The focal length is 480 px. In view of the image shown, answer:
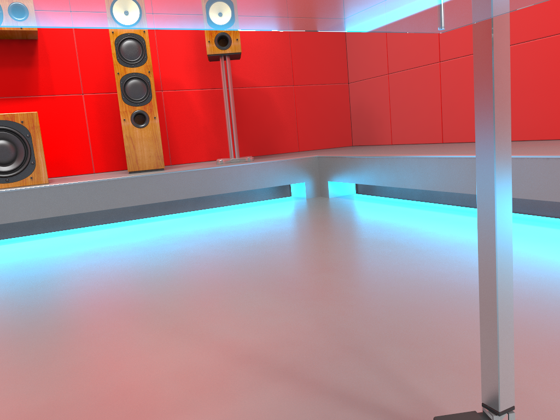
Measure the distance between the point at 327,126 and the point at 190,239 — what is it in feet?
7.03

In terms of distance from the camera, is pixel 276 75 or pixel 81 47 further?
pixel 276 75

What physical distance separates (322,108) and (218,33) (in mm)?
1216

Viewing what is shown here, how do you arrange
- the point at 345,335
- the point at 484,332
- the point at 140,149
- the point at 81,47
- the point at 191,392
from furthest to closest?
the point at 81,47, the point at 140,149, the point at 345,335, the point at 191,392, the point at 484,332

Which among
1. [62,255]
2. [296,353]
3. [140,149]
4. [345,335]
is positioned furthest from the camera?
[140,149]

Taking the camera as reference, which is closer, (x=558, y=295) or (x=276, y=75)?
(x=558, y=295)

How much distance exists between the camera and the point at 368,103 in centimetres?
369

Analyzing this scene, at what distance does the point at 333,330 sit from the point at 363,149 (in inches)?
93.2

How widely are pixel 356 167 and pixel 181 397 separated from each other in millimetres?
1970

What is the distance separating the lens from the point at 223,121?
347 cm

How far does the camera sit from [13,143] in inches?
94.0

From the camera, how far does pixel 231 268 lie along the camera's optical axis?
1496 mm

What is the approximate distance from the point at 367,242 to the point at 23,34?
2.35 meters

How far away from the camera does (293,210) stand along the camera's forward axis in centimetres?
253

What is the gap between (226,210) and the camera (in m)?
2.72

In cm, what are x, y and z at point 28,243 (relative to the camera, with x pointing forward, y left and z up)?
(223, 116, -15)

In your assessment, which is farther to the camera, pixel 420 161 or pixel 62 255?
pixel 420 161

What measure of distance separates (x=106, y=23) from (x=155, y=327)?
86 centimetres

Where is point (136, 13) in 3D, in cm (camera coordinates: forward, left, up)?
(30, 9, 12)

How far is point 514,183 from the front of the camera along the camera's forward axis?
1720 mm

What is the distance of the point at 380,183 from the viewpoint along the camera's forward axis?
2.41 metres

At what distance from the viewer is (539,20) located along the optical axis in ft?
7.82

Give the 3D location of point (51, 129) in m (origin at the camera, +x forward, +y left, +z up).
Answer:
(2.99, 1.41, 0.50)
